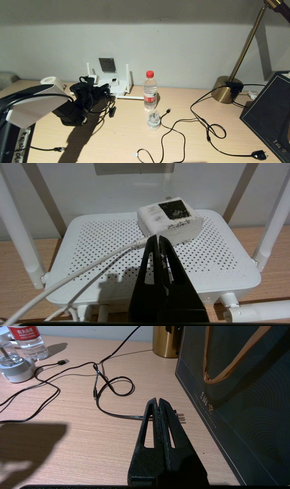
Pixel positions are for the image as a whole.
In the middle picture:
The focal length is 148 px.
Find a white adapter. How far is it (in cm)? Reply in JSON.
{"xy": [170, 219], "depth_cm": 14.8}
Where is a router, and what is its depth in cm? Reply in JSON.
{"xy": [90, 253], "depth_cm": 15.8}
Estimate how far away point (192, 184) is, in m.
0.191
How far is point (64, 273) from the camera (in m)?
0.141
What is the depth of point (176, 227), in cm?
14.3
